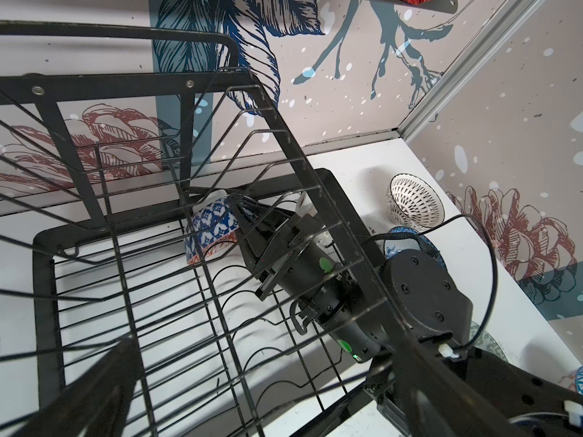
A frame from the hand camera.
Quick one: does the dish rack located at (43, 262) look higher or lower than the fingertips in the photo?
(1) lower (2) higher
2
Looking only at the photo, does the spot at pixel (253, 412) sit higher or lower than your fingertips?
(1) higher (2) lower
2
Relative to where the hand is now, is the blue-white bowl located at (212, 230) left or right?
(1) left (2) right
1
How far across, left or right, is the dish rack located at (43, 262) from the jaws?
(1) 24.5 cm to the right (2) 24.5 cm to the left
2
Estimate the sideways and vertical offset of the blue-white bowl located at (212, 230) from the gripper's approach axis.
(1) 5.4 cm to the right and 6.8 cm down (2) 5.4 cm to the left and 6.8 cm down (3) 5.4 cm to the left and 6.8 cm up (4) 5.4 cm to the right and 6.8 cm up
2
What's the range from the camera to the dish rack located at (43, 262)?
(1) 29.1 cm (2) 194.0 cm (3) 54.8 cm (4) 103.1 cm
1
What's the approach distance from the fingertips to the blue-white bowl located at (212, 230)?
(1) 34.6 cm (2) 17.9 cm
2
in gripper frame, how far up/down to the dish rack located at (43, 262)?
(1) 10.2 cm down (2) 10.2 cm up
1
